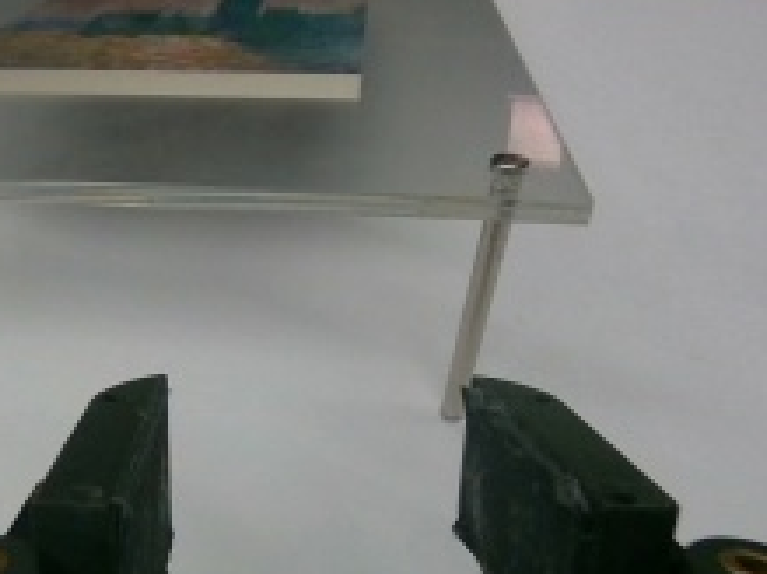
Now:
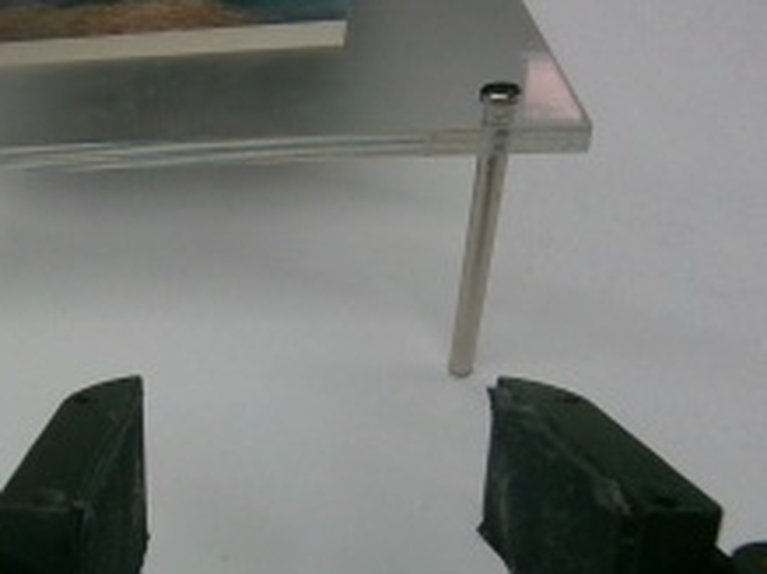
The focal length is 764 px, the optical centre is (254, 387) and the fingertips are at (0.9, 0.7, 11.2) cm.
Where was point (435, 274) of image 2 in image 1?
[430, 323]
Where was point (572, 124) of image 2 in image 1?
[575, 198]
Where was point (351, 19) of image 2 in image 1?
[366, 73]
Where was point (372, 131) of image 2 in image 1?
[387, 191]
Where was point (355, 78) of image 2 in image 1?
[369, 135]
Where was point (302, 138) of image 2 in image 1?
[323, 196]
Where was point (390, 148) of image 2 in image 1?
[403, 209]
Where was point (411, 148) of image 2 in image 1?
[423, 211]
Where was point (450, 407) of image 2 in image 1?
[439, 448]
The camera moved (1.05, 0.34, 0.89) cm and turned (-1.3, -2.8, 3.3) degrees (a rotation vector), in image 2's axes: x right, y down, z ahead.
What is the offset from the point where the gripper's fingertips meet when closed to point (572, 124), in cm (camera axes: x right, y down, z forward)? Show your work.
Same point in image 1: (575, 198)
Lens distortion: small
With the camera's turn undone = (575, 198) rotated by (1.3, 2.8, -3.3) degrees = (610, 155)
Parallax in x = 610 - 572 = 38 px
Pixels from centre = 610 - 254 = 356 px
Depth = (focal length * move right - pixels from centre * move ahead) / parallax = (764 * 1.05 - 356 * 0.89) / 38 = (802.2 - 316.84) / 38 = 485.36 / 38 = 12.8 cm
Right of the camera = (x - centre x) * depth / focal length = (572 - 254) * 12.8 / 764 = 5.3 cm
Down from the camera = (y - centre y) * depth / focal length = (124 - 387) * 12.8 / 764 = -4.4 cm
Offset = (right, down, depth) - fingertips = (5.3, -4.4, 12.8) - (0.9, 0.7, 11.2) = (4.4, -5.1, 1.6) cm
Between the fingers? no
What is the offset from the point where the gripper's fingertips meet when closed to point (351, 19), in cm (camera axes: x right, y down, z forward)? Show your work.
Same point in image 1: (366, 73)
Lens distortion: small
With the camera's turn undone = (366, 73) rotated by (1.3, 2.8, -3.3) degrees = (387, 43)
Parallax in x = 387 - 351 = 36 px
Pixels from centre = 387 - 254 = 133 px
Depth = (focal length * move right - pixels from centre * move ahead) / parallax = (764 * 1.05 - 133 * 0.89) / 36 = (802.2 - 118.37) / 36 = 683.83 / 36 = 19.0 cm
Right of the camera = (x - centre x) * depth / focal length = (351 - 254) * 19.0 / 764 = 2.4 cm
Down from the camera = (y - centre y) * depth / focal length = (19 - 387) * 19.0 / 764 = -9.2 cm
Offset = (right, down, depth) - fingertips = (2.4, -9.2, 19.0) - (0.9, 0.7, 11.2) = (1.5, -9.9, 7.8) cm
Between the fingers? no
